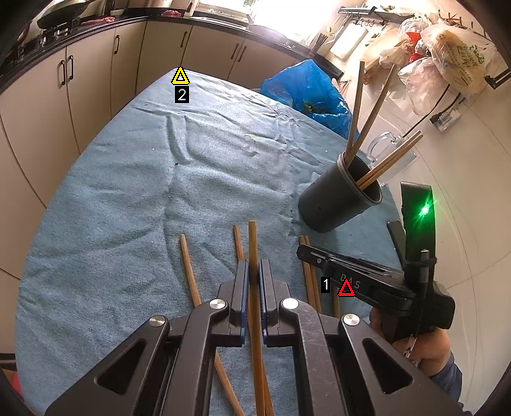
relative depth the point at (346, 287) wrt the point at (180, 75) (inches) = -9
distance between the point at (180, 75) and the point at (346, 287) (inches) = 20
